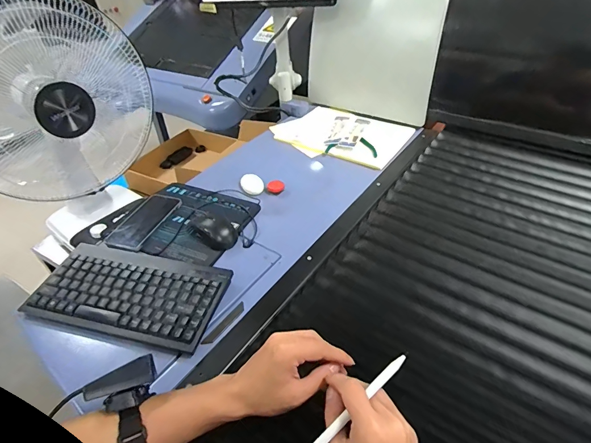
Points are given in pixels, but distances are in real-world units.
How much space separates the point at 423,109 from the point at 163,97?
50.52 inches

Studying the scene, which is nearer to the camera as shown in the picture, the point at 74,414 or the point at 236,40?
the point at 74,414

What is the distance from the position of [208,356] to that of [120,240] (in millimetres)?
306

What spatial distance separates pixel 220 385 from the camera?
1.324 ft

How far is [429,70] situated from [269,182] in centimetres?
53.9

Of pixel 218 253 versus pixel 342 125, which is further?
pixel 342 125

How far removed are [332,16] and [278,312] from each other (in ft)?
2.92

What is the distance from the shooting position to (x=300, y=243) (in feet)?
2.23

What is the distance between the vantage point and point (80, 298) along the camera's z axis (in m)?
0.56

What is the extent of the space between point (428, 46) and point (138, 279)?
2.992 ft

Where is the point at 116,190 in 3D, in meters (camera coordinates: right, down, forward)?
(-0.625, -0.108, 1.278)

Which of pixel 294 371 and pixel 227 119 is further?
pixel 227 119

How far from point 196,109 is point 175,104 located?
0.14 metres

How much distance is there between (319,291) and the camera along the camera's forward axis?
0.59 meters

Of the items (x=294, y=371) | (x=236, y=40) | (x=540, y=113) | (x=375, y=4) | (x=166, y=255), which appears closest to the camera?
(x=294, y=371)

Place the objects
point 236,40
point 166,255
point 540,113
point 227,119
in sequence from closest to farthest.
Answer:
point 166,255 < point 540,113 < point 227,119 < point 236,40

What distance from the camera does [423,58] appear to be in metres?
0.99

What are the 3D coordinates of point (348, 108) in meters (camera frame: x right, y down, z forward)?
(0.169, -0.359, 1.163)

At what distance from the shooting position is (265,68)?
67.05 inches

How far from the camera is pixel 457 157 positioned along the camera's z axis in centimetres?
92.2

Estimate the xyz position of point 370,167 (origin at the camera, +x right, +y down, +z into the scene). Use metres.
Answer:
(0.182, -0.131, 0.889)

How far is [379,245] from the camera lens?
67.8 centimetres

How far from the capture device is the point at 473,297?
0.58 m
